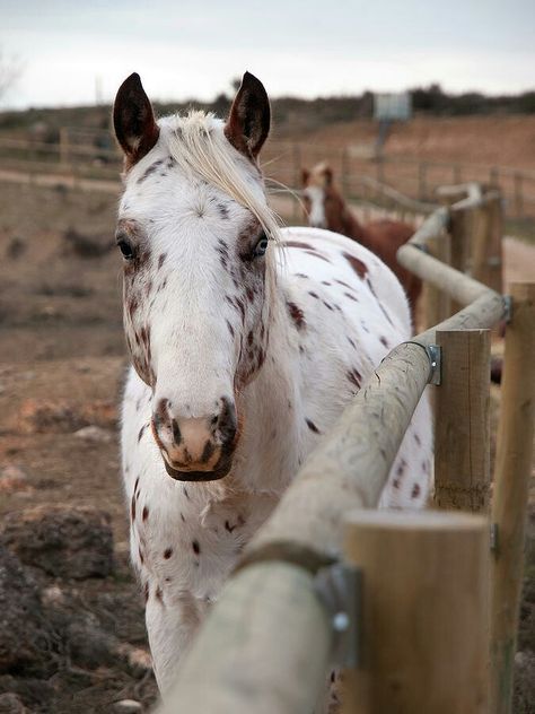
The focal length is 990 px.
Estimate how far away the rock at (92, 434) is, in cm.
737.9
